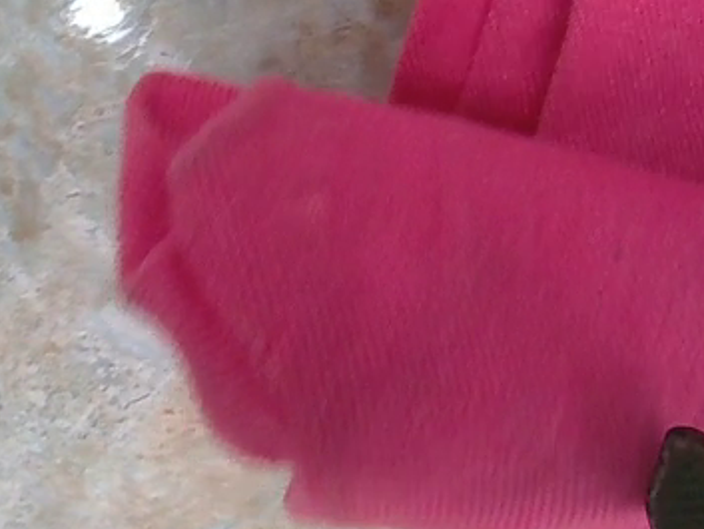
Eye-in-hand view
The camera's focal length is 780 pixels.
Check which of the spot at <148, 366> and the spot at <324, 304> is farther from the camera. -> The spot at <148, 366>.
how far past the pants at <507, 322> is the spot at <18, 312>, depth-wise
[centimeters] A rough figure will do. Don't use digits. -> Eight centimetres.
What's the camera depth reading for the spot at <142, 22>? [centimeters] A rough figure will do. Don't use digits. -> Sixteen centimetres.
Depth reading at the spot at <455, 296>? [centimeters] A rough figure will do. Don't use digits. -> Eleven centimetres.
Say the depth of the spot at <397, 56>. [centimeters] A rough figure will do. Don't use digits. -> Sixteen centimetres.
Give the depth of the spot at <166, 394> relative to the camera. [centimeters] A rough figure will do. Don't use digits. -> Twenty centimetres.
